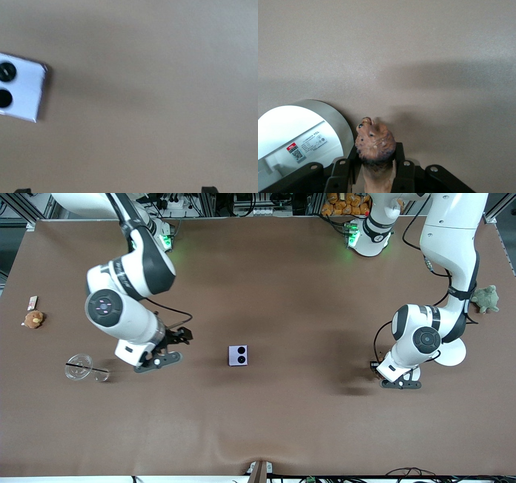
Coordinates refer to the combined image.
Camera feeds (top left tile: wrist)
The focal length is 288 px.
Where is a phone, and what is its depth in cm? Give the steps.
Pixel: (16, 88)
Endpoints: (9, 115), (21, 58)
Apparent size = sqrt((21 - 9)^2 + (115 - 58)^2) = 58 px
True size: about 8.5 cm
Depth = focal length * true size / apparent size = 288 * 8.5 / 58 = 42.2 cm
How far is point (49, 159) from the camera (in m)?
0.44
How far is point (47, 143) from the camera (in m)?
0.43
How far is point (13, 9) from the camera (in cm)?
39.4
